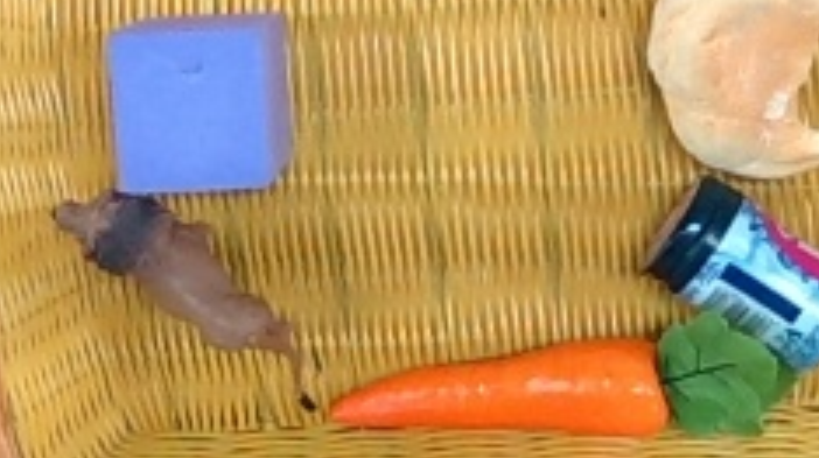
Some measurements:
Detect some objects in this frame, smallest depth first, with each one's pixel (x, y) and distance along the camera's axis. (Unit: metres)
1. blue block: [194, 103]; 0.510 m
2. brown toy animal: [134, 235]; 0.515 m
3. orange carrot: [582, 386]; 0.545 m

